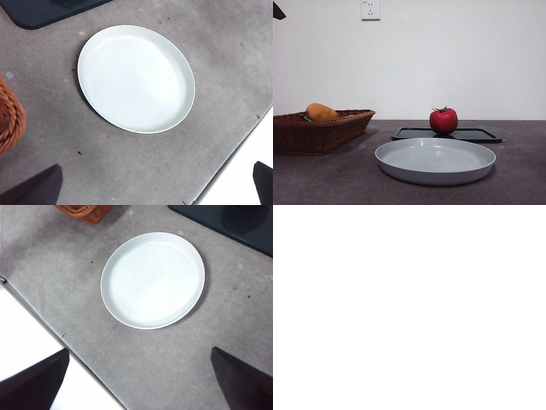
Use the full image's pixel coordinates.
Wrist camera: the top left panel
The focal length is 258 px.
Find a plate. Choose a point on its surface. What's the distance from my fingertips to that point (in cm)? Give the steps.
Where the fingertips would meet: pixel (160, 169), depth ≈ 12.3 cm
Plate: pixel (137, 79), depth ≈ 41.1 cm
Forward = object depth − fingertip depth = 41.1 − 12.3 = 28.8 cm
Right of the fingertips ≈ -3.6 cm
Down from the fingertips ≈ -7.5 cm
Straight-line distance = √(forward² + right² + down²) = √(28.8² + (-3.6)² + (-7.5)²) = 30.0 cm
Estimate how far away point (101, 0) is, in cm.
44.3
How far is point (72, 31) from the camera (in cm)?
40.6
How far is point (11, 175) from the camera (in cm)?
29.9
